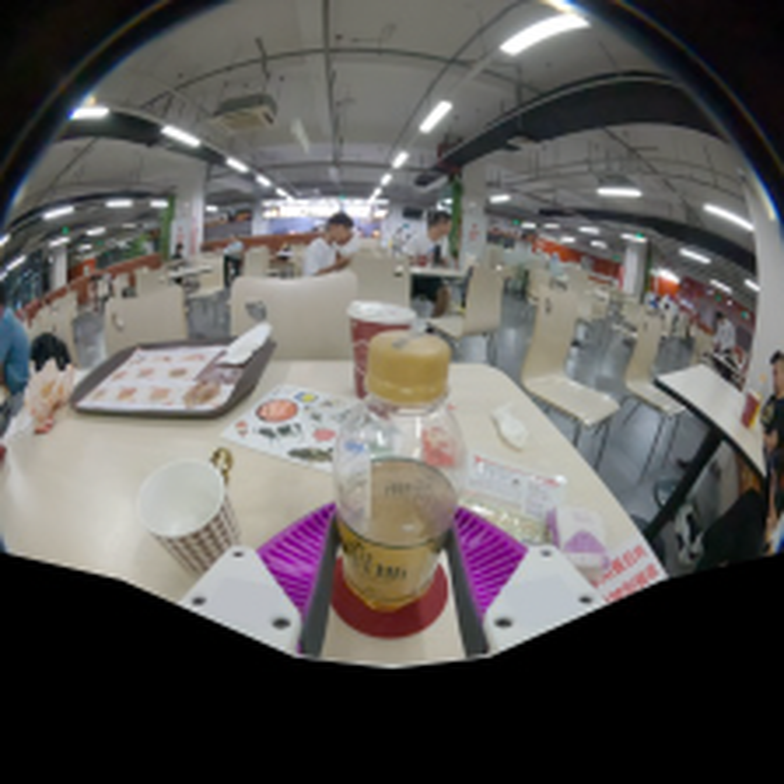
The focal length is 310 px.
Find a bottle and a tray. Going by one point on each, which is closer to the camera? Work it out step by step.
Bottle: pixel (397, 463), depth: about 9.6 cm
Tray: pixel (257, 362), depth: about 45.6 cm
Comparison: 9.6 < 45.6
Closer to the camera: bottle
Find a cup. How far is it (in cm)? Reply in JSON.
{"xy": [183, 505], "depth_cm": 20.1}
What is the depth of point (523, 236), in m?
6.541
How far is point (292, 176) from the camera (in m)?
5.796
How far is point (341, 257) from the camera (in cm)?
217.4
